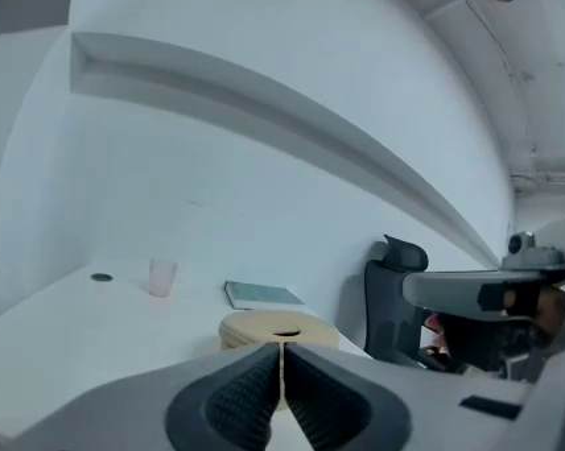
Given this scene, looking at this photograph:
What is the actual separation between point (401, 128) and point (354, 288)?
83.3 cm

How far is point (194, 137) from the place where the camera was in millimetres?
635

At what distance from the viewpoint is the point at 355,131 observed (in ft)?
2.467

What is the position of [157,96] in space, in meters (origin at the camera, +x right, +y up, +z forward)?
(-0.433, 0.461, 0.571)

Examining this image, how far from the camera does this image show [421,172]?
91.7 cm

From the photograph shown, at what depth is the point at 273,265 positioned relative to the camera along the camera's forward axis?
0.777m

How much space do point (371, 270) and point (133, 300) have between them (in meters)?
0.902

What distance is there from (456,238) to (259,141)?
1.894 meters

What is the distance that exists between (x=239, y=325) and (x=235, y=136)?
2.113 ft

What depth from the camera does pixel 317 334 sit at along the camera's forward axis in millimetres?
311

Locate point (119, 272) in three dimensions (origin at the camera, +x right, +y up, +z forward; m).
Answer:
(-0.539, -0.147, 0.536)

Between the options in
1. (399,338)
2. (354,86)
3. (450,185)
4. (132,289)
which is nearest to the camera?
(132,289)

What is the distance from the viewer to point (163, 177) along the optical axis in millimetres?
601

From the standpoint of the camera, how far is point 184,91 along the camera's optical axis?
60.6 cm

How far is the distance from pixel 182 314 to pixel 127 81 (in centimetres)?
80.8

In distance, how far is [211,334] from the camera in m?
0.386

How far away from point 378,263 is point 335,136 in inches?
24.17

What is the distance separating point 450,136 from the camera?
109.5cm

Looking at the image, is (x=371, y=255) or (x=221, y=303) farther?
(x=371, y=255)

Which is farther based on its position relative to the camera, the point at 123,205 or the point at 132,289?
the point at 123,205

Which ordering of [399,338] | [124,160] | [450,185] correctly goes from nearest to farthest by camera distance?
[124,160]
[399,338]
[450,185]

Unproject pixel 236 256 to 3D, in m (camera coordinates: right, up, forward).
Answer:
(-0.168, -0.114, 0.715)

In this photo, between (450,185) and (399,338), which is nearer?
(399,338)
